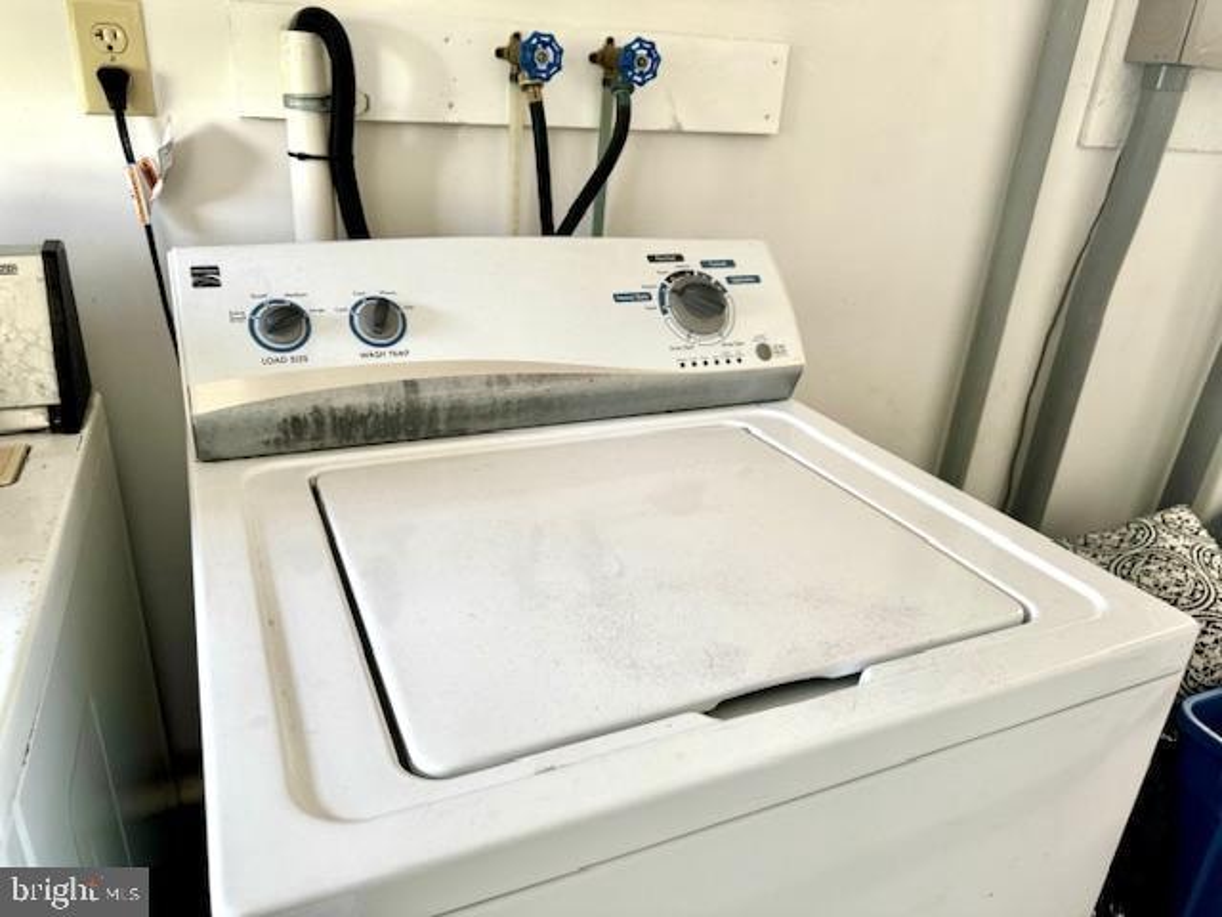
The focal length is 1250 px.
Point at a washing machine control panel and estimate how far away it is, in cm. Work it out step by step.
Position in the image: (485, 319)
Endpoints: (176, 319), (795, 325)
Apparent size = sqrt((795 - 176)^2 + (325 - 319)^2) = 619 px
Actual size ≈ 63.4 cm
Distance = focal length * actual size / apparent size = 1250 * 63.4 / 619 = 128.0 cm
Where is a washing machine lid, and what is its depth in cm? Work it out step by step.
Position in the image: (625, 585)
Endpoints: (350, 597), (1009, 597)
Apparent size = 1009 - 350 = 659 px
Actual size ≈ 54.3 cm
Distance = focal length * actual size / apparent size = 1250 * 54.3 / 659 = 103.0 cm
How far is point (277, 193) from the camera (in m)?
1.409
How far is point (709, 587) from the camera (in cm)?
102.9
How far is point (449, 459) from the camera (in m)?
1.228
